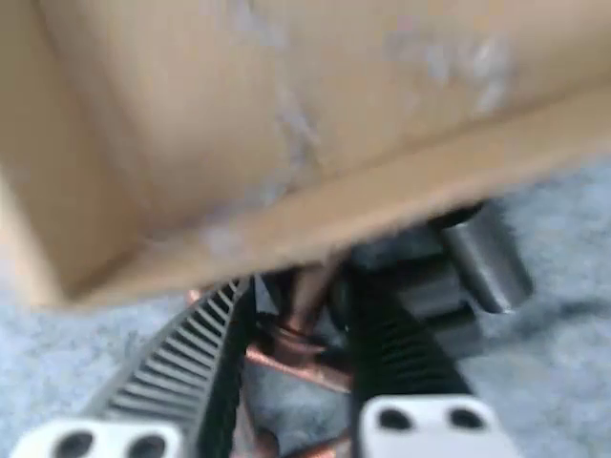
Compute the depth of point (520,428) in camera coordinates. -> 5.6 inches.
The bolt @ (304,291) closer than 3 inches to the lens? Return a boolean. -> False
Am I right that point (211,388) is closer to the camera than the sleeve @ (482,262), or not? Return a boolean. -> True
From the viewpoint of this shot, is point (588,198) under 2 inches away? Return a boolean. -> False
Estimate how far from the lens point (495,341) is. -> 5.2 inches.
